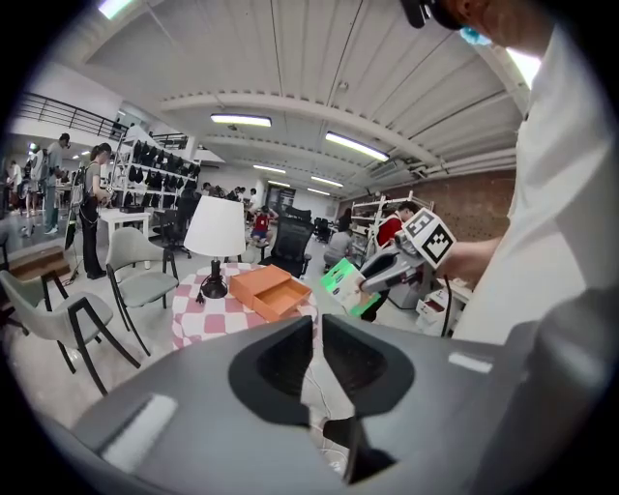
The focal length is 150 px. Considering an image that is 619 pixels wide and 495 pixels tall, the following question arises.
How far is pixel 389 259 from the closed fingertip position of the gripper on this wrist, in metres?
0.237

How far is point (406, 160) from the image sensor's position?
2.672m

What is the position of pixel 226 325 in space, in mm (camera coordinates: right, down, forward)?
(-262, 246, 378)

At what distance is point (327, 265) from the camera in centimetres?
308.8

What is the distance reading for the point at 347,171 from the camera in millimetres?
4219

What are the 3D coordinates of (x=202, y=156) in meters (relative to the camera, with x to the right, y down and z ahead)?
(-3.815, -3.128, 3.895)

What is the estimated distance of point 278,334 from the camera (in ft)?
0.245

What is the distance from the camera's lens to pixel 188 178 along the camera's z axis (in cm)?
263.4

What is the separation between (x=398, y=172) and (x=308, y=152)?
7.903 ft

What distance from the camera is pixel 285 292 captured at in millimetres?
650

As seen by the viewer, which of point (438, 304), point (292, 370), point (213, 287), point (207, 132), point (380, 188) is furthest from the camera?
point (380, 188)

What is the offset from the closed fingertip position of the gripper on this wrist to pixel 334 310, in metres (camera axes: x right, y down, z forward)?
(0.283, 0.807, 1.695)

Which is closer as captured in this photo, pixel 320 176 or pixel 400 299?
pixel 400 299

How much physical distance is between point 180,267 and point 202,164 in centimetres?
496.1

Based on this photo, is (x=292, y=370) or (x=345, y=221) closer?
(x=292, y=370)

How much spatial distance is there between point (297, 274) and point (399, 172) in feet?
10.539

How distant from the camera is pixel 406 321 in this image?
1.793 meters

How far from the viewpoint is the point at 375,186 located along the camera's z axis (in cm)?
438.9

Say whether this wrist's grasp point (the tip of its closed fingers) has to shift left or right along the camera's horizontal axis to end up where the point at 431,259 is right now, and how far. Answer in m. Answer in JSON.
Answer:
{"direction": "right", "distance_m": 0.189}

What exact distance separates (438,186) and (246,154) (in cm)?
546.6

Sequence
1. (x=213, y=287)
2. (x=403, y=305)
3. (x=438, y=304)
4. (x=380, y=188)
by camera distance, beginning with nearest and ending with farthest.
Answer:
1. (x=213, y=287)
2. (x=438, y=304)
3. (x=403, y=305)
4. (x=380, y=188)

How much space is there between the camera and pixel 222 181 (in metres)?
4.587

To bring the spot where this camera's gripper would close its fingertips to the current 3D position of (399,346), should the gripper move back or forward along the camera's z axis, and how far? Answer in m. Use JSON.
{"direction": "back", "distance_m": 0.056}

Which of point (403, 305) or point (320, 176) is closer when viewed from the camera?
point (403, 305)

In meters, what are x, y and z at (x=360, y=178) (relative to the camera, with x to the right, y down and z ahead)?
(1.553, -2.169, 4.323)

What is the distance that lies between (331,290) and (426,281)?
0.593 ft

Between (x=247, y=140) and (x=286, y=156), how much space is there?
125.8cm
